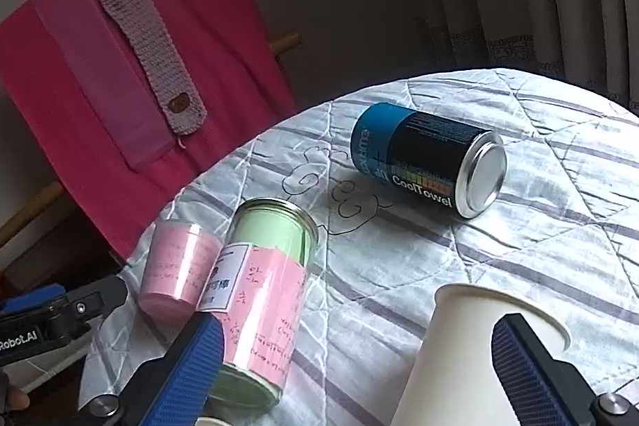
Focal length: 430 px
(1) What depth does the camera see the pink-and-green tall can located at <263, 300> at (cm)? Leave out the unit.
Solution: 24.2
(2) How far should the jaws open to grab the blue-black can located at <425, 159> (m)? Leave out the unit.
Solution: 0.059
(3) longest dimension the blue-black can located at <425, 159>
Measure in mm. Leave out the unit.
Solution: 123
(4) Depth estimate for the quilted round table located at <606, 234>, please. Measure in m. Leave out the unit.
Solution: 0.246
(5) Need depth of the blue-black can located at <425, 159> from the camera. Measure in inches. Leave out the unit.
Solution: 11.3
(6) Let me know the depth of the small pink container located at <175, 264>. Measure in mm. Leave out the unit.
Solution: 302
